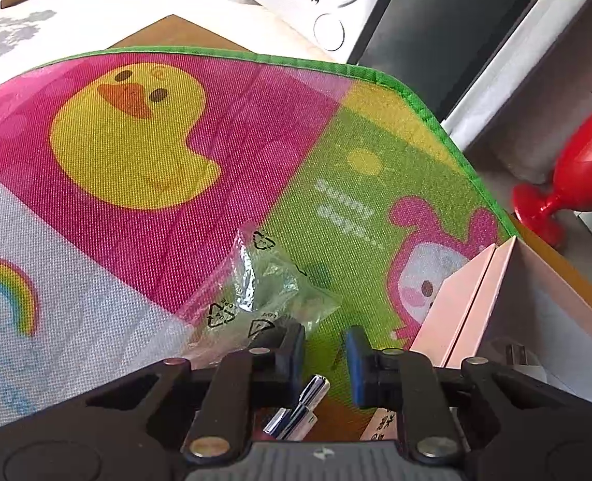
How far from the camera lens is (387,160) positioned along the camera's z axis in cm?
27.3

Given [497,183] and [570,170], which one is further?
[497,183]

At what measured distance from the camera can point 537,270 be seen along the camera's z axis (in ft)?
0.592

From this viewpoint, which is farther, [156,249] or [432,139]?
[432,139]

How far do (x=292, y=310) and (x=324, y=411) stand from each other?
0.176ft

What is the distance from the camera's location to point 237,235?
0.213 m

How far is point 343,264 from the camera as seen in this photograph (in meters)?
0.222

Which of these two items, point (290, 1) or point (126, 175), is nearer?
point (126, 175)

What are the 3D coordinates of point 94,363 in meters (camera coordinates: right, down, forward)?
(-0.096, 0.057, 0.158)

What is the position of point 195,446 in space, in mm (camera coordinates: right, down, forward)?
(-17, 33, 55)

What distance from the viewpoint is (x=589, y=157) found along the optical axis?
2.640ft

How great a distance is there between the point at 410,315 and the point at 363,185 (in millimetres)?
93

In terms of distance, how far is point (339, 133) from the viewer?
10.79 inches

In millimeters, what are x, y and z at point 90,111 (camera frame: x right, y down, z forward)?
(-137, -84, 219)

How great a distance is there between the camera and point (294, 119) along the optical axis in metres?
0.270

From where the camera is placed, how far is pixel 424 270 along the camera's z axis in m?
0.236

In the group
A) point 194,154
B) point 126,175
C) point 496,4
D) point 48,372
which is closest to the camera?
point 48,372

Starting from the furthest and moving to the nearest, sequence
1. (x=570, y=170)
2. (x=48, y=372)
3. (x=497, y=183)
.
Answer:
(x=497, y=183)
(x=570, y=170)
(x=48, y=372)

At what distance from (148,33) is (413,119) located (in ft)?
0.807

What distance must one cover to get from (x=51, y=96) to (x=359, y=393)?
0.869ft

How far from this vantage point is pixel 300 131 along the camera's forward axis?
0.266 metres

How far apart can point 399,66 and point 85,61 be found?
1051mm

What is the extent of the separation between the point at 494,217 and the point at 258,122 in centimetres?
19.3
